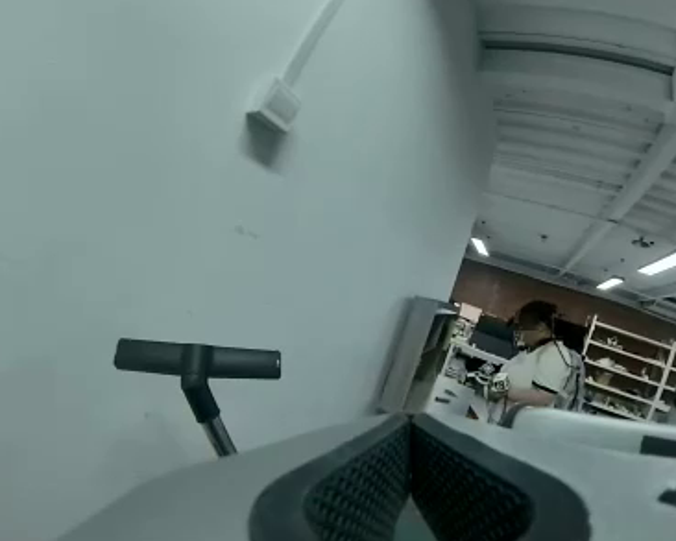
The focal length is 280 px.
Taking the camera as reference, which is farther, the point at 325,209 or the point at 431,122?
the point at 431,122

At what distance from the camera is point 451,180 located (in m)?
1.451

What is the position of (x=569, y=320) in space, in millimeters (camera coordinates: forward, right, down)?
(4343, 4646, 1015)

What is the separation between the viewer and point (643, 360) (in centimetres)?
326.0

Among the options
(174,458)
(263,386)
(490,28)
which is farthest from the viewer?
(490,28)

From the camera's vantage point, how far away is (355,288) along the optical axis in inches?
39.87

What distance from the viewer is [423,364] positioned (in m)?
1.593

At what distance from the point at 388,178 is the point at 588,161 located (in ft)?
6.980

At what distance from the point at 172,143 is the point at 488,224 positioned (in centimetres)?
477.0

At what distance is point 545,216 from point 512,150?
1.518m

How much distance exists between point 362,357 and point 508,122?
213.7 centimetres

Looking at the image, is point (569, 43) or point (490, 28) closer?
point (569, 43)

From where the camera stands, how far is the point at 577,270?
4.132 m

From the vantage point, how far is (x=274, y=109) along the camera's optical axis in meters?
0.527

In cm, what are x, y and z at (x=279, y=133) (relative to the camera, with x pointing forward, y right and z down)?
(60.6, -13.8, -30.2)

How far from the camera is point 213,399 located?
0.389 m

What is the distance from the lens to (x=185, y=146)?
1.544 feet

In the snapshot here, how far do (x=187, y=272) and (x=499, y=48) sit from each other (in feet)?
6.246

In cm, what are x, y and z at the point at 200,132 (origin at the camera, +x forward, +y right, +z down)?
(48.1, -25.8, -24.8)

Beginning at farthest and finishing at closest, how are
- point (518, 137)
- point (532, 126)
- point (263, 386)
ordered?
point (518, 137) → point (532, 126) → point (263, 386)

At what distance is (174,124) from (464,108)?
1.466m

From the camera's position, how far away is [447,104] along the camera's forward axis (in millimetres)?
1159

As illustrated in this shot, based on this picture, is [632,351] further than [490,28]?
Yes
